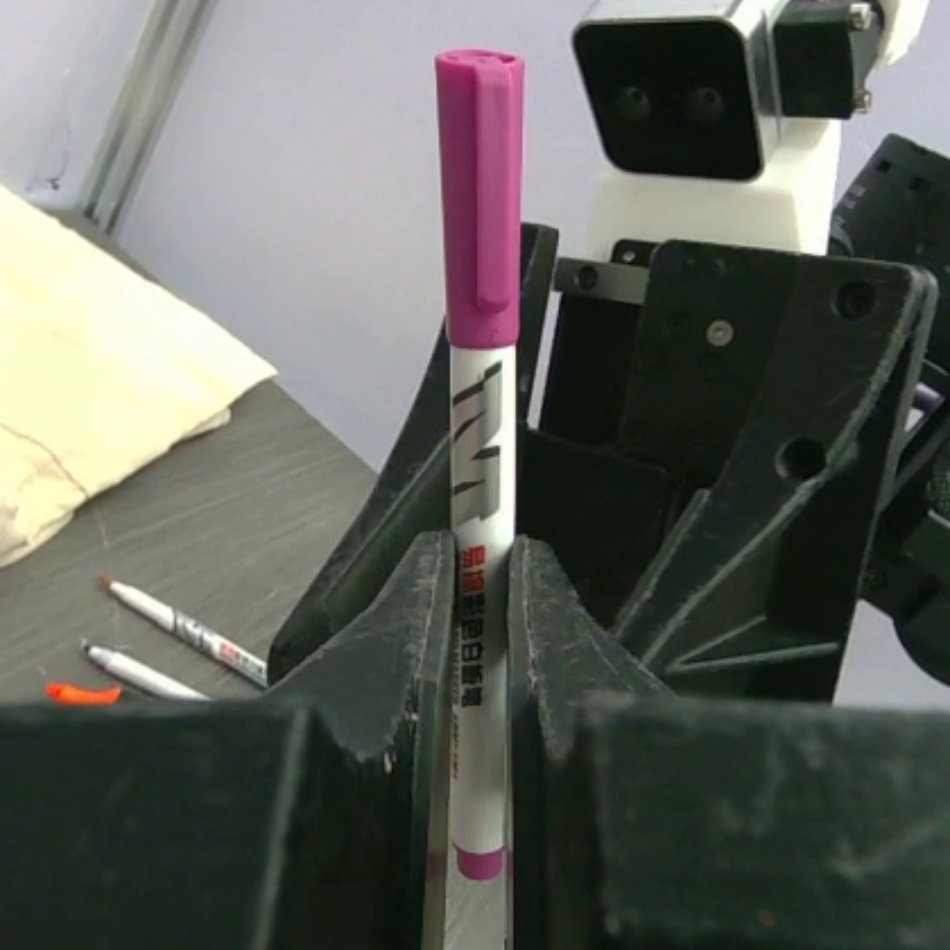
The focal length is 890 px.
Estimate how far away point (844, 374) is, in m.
0.16
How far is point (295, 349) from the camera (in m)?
0.75
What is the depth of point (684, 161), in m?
0.20
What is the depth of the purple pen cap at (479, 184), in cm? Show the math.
Physical size ≈ 4.0 cm
Edges: (479, 50), (479, 347)
Size in pixels = 347 − 50 = 297 px
Distance from the camera = focal length × physical size ÷ size in pixels = 890 × 4.0 ÷ 297 = 12.0 cm
